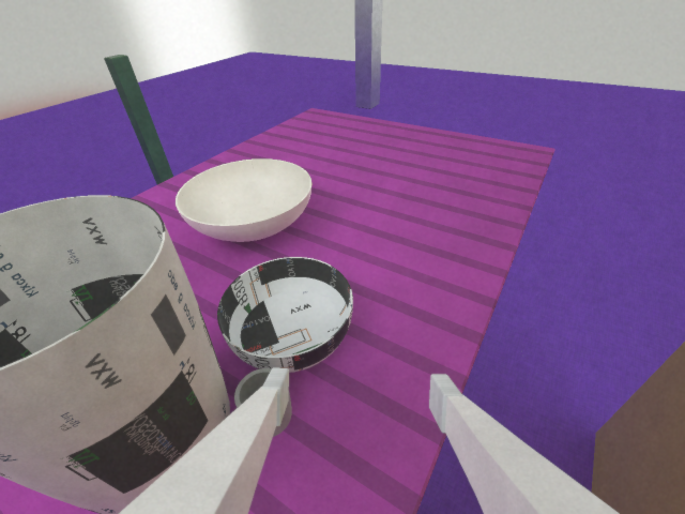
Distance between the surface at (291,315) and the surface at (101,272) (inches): 6.5 inches
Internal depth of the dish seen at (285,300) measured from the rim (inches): 1.5 inches
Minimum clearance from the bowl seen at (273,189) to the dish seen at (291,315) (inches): 2.0 inches
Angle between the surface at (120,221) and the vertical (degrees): 0 deg
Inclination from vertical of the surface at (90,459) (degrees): 2 deg
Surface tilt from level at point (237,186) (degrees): 47 deg
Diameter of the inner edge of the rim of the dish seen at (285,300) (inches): 4.7 inches
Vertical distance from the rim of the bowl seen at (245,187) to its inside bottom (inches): 2.1 inches
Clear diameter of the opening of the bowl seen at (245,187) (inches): 6.5 inches
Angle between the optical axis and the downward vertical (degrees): 50 deg
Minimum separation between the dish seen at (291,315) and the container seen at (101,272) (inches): 0.6 inches
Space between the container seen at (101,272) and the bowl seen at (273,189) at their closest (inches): 5.1 inches
